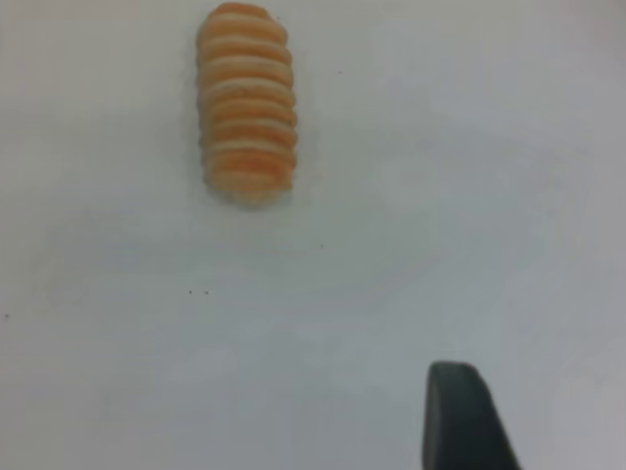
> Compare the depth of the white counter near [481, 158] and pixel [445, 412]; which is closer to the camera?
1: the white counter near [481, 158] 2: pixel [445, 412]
2
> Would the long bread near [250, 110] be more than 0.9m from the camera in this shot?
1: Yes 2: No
2
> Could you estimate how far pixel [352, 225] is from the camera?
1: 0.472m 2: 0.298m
1
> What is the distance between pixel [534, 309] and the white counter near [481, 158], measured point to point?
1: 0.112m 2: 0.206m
1
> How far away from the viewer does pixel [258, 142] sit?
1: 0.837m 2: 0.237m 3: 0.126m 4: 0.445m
4
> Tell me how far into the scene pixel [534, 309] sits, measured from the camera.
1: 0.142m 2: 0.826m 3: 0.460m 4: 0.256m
3
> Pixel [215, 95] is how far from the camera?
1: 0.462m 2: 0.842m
1
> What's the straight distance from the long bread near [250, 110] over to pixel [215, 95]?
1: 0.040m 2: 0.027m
2
